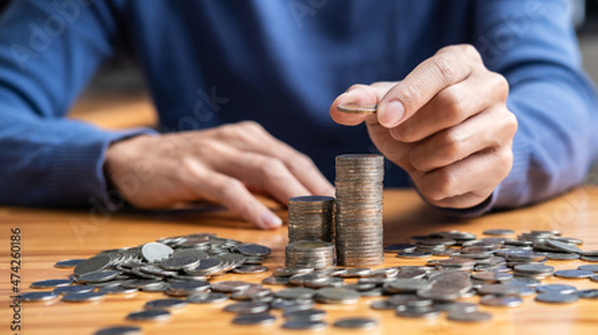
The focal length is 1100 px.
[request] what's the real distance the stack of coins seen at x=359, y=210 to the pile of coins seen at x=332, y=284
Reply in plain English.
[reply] ~0.060 m
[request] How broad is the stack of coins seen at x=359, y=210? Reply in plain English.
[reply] 0.024 m
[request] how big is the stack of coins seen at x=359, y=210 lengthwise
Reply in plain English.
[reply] Probably 0.059 m.
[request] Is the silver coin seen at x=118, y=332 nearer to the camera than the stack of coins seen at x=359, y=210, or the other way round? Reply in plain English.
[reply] The silver coin is the nearer one.
